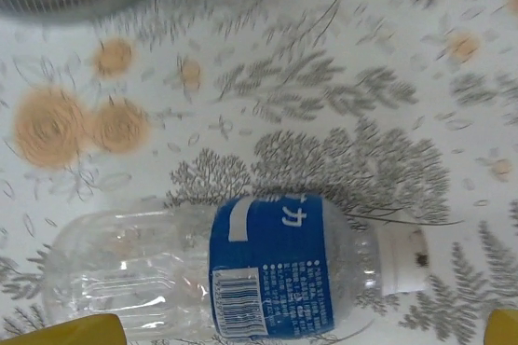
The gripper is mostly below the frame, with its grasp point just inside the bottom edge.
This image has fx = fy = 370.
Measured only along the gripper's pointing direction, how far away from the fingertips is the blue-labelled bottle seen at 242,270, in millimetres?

44

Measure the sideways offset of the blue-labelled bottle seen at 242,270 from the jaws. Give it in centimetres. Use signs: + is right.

-2.3

